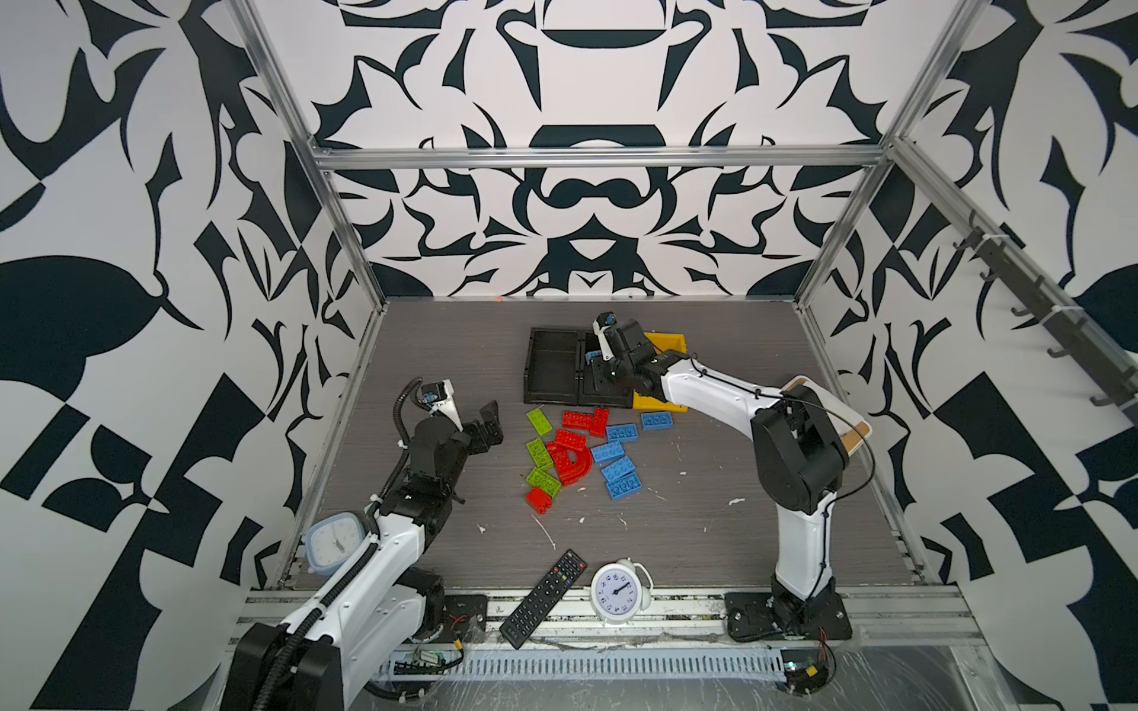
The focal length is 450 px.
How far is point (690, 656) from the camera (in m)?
0.726
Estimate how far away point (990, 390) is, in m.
0.722
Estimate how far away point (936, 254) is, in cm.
83.6
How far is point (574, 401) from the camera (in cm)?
99.4
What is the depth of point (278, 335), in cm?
87.3
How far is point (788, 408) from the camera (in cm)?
57.1
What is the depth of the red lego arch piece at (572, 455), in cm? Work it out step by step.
Actual size ~ 10.5 cm
Endpoints: (562, 431), (581, 479)
Apparent size = sqrt((581 - 562)**2 + (479 - 431)**2) = 52 px
Distance from the camera = focal length * actual size / apparent size = 450 * 10.5 / 52 = 90.9 cm
